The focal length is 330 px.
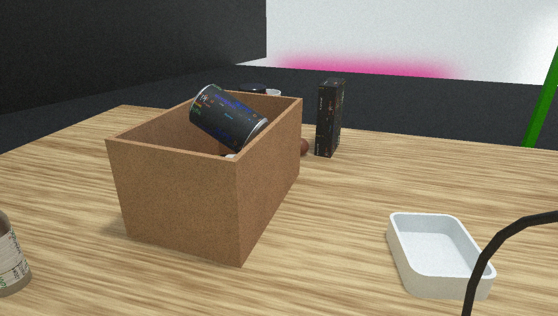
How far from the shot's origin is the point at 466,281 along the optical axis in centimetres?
41.1

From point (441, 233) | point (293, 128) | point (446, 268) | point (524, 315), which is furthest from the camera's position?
point (293, 128)

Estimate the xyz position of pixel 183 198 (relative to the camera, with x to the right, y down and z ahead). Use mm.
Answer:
(-131, 55, 450)

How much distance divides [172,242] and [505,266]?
493mm

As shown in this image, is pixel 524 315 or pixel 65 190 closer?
pixel 524 315

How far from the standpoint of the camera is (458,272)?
0.465 meters

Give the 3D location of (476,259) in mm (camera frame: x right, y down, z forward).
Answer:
(274, 140, 456)

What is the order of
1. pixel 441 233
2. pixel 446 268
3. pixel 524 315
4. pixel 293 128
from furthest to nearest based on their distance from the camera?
pixel 293 128, pixel 441 233, pixel 446 268, pixel 524 315

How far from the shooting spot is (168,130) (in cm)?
57.0

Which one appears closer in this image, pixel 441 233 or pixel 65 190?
pixel 441 233

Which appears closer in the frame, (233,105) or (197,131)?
(233,105)

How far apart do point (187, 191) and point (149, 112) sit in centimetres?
74.6

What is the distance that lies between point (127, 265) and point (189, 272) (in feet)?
0.299

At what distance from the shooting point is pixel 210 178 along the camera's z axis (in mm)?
418

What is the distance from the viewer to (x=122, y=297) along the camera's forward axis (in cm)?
42.2

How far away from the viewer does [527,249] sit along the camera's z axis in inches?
20.19

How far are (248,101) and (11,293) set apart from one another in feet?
1.577

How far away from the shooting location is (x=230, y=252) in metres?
0.463

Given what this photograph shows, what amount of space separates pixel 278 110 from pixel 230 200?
29.6 centimetres

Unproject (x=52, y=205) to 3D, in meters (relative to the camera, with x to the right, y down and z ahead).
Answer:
(-0.415, 0.087, 0.602)

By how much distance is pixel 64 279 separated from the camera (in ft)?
1.467

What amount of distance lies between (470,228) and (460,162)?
10.73 inches

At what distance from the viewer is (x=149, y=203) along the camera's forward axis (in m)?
0.477
